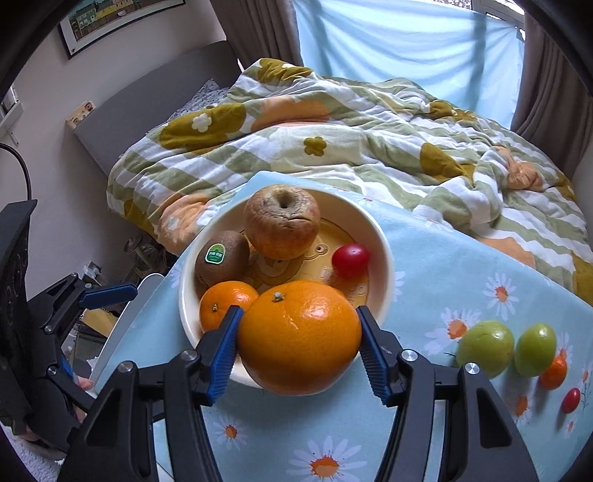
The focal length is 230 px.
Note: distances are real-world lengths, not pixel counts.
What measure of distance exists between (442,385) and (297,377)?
0.056 metres

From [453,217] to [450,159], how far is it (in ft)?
0.781

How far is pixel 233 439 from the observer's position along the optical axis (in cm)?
14.9

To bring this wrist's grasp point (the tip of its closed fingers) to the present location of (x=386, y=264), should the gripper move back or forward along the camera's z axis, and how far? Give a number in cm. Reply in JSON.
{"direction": "forward", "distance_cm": 4.9}

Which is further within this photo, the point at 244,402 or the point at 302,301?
the point at 244,402

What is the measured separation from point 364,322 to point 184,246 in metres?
0.579

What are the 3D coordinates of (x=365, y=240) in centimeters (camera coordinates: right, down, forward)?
(6.5, -1.2, 20.7)

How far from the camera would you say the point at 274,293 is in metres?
0.100

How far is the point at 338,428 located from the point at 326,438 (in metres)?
0.014

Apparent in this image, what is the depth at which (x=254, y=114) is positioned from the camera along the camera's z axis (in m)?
0.659

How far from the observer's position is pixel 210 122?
66.9cm

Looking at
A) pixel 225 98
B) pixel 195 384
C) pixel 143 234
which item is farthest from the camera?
pixel 143 234

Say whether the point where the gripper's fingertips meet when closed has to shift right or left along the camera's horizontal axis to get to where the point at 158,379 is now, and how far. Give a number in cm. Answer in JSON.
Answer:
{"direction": "left", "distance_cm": 5.2}

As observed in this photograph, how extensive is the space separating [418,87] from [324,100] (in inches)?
24.36

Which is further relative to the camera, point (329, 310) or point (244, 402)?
point (244, 402)

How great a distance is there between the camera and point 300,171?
0.608 metres

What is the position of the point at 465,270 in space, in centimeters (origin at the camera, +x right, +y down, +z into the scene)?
(17.8, 1.8, 19.2)

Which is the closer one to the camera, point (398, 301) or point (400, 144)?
point (398, 301)

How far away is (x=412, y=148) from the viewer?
50.8 cm

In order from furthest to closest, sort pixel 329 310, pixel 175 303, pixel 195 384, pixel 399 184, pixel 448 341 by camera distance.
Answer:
1. pixel 399 184
2. pixel 175 303
3. pixel 448 341
4. pixel 329 310
5. pixel 195 384

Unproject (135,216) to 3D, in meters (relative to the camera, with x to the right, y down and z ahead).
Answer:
(-0.637, -0.145, 0.725)

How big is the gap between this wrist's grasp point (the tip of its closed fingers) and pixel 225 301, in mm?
66

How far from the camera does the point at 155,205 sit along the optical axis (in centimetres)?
65.0

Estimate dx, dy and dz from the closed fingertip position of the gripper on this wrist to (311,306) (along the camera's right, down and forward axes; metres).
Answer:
(0.005, -0.015, -0.038)

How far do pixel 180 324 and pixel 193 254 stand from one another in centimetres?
7.9

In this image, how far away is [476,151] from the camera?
1.704ft

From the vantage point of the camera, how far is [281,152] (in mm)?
602
